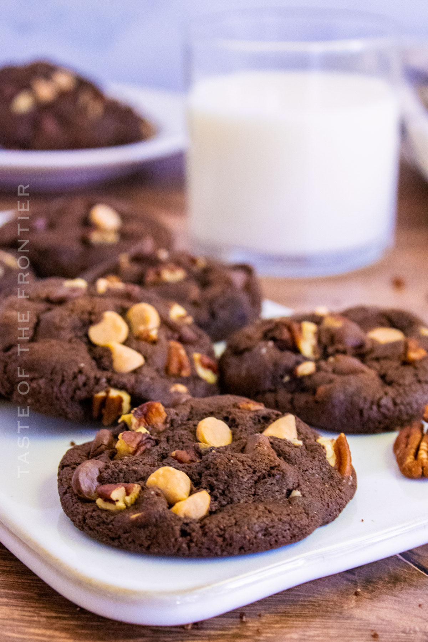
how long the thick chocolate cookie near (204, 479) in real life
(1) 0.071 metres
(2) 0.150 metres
(1) 0.071 metres
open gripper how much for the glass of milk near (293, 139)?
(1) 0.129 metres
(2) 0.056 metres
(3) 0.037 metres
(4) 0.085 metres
(4) 0.085 metres
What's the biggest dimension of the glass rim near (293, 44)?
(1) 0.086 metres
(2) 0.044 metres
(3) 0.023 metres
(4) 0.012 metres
(1) 0.086 metres
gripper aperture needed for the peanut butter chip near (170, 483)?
0.010 metres.
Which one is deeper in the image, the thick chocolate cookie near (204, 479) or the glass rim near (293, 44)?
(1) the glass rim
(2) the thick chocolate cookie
(1) the glass rim
